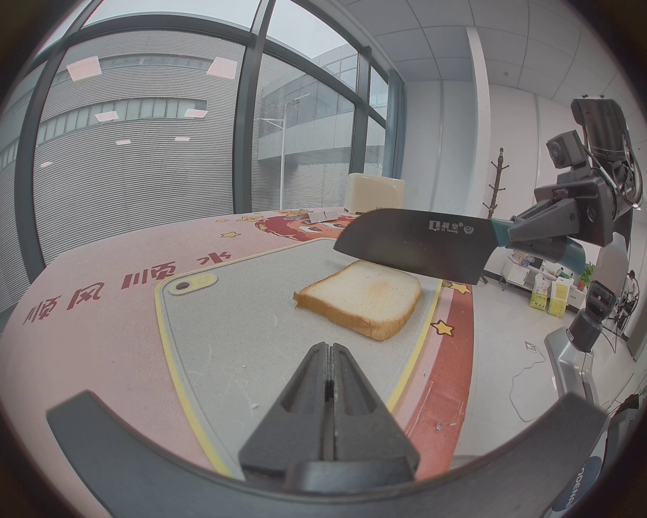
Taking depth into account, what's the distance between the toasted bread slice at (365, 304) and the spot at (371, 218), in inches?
About 3.6 inches
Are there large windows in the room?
Yes, there are large windows in the room.
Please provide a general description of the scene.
The photo shows an indoor space in which a robotic arm holds a dark-bladed knife near a slice of bread on a cutting board. The board rests on a table with a pink and red printed covering, and dark gripper jaws appear in the foreground. Large windows in the background look out onto a grey building.
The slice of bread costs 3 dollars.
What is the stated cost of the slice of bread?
3 dollars
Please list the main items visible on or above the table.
Bread slice, cutting board, knife, robotic arm, gripper
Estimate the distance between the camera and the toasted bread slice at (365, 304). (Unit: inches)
About 4.7 inches
